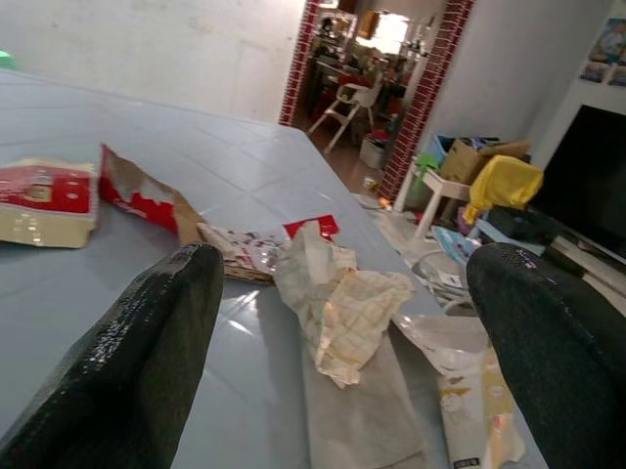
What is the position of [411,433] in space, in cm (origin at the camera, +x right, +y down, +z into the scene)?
(5.6, 11.8, 22.9)

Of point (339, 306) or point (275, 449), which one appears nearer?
point (275, 449)

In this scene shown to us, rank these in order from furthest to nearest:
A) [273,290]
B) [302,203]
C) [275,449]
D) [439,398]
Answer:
[302,203] > [273,290] > [439,398] > [275,449]

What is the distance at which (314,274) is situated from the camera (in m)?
0.265

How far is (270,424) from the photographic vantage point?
213 millimetres

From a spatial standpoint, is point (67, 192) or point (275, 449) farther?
point (67, 192)

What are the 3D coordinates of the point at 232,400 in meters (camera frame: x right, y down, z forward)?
(-0.046, 0.095, 0.221)

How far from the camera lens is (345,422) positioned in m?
0.225

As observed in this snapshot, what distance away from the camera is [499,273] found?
8.8cm

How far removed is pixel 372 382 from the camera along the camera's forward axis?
25.7 cm

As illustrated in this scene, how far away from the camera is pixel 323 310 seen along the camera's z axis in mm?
248

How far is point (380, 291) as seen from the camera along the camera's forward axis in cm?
30.8

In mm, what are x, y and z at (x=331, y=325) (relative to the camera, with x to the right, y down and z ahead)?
(11, 60, 248)

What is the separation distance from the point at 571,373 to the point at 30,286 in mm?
296

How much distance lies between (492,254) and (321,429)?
0.167 m

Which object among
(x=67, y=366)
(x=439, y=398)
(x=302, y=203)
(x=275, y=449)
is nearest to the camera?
(x=67, y=366)

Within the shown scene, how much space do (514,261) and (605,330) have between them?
0.023 meters

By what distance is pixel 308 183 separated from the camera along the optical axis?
0.595m

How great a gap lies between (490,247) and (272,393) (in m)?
0.177

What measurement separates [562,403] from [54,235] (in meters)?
0.333

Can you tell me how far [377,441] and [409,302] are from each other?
156mm

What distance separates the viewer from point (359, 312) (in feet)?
0.959

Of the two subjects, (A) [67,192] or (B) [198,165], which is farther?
(B) [198,165]
